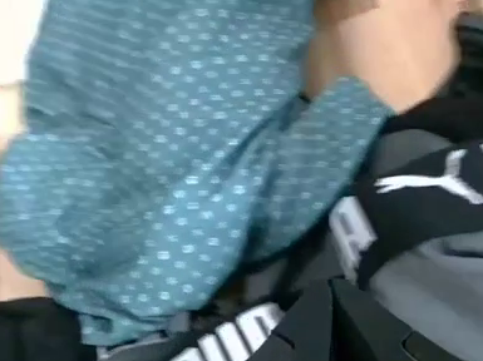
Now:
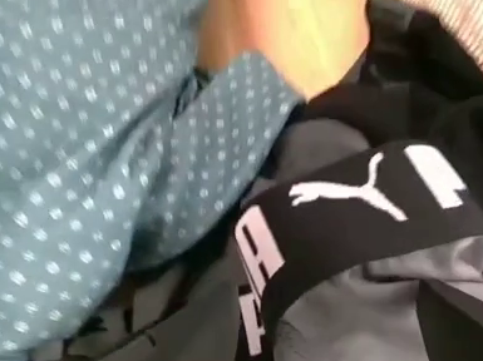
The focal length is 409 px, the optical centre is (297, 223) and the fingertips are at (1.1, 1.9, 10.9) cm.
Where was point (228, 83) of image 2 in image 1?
[327, 103]
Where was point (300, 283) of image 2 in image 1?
[385, 253]
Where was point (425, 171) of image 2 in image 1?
out of view
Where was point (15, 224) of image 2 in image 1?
[164, 215]
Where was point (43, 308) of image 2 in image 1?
[179, 282]
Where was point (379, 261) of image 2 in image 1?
[456, 236]
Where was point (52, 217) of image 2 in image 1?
[189, 209]
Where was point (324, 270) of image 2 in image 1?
[406, 242]
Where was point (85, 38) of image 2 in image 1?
[219, 72]
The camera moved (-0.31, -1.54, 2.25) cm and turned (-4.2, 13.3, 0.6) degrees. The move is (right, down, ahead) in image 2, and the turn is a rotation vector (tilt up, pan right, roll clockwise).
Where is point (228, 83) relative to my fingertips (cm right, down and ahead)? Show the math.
Match in image 1: (327, 103)
Lens distortion: small
With the camera's turn undone = (327, 103) rotated by (4.2, -13.3, -0.6) degrees = (229, 68)
Parallax in y = 68 - 83 = -15 px
Pixels from centre = 68 - 223 = -155 px
Depth = (focal length · move down - pixels from centre · move ahead) / parallax = (409 · (-1.54) - (-155) · 2.25) / (-15) = (-629.86 - (-348.75)) / (-15) = -281.11 / (-15) = 18.7 cm
Right of the camera = (x - centre x) · depth / focal length = (228 - 297) · 18.7 / 409 = -3.2 cm
Down from the camera = (y - centre y) · depth / focal length = (83 - 223) · 18.7 / 409 = -6.4 cm
Offset = (right, down, depth) - fingertips = (-3.2, -6.4, 18.7) - (1.1, 1.9, 10.9) = (-4.3, -8.3, 7.8) cm
Between the fingers? no
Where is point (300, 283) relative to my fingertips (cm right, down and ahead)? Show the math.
Match in image 1: (385, 253)
Lens distortion: small
With the camera's turn undone = (385, 253) rotated by (4.2, -13.3, -0.6) degrees = (289, 222)
Parallax in y = 222 - 283 = -61 px
Pixels from centre = 222 - 223 = -1 px
Depth = (focal length · move down - pixels from centre · move ahead) / parallax = (409 · (-1.54) - (-1) · 2.25) / (-61) = (-629.86 - (-2.25)) / (-61) = -627.61 / (-61) = 10.3 cm
Right of the camera = (x - centre x) · depth / focal length = (300 - 297) · 10.3 / 409 = 0.1 cm
Down from the camera = (y - centre y) · depth / focal length = (283 - 223) · 10.3 / 409 = 1.5 cm
Offset = (right, down, depth) - fingertips = (0.1, 1.5, 10.3) - (1.1, 1.9, 10.9) = (-1.0, -0.4, -0.6) cm
Between the fingers? yes
